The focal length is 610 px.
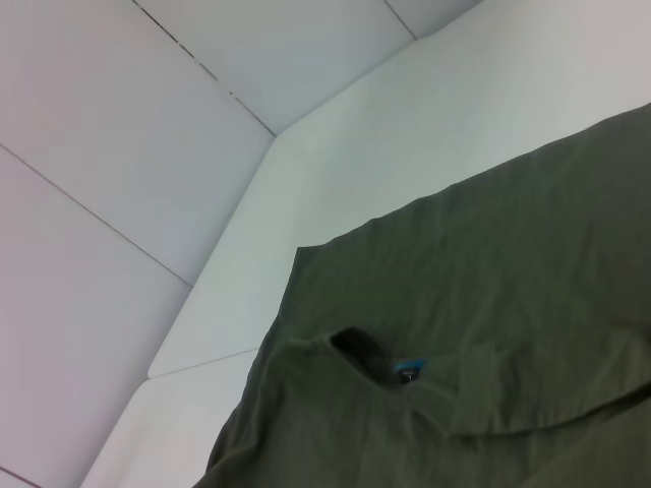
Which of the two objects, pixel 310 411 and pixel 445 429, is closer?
pixel 445 429

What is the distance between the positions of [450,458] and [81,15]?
1012 mm

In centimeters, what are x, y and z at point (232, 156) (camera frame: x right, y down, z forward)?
(-20.0, -18.3, 124.8)

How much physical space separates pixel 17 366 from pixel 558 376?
31.22 inches

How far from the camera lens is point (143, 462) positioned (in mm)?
787

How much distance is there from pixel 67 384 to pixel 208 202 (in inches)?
16.29

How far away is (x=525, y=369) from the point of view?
0.418 meters

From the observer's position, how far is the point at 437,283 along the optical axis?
1.835 feet

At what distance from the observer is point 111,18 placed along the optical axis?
44.51 inches

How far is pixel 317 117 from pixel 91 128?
41.1 cm

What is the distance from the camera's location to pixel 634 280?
1.321 feet

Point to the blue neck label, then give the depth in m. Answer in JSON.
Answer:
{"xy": [408, 369], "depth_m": 0.509}

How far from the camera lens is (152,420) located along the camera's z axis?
85.3 cm

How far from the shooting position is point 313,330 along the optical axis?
0.664 m

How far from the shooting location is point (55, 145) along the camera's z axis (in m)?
1.014

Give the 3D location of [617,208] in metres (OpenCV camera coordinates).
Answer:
(0.212, -0.028, 0.460)

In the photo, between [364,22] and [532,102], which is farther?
[364,22]

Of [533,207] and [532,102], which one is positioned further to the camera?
[532,102]
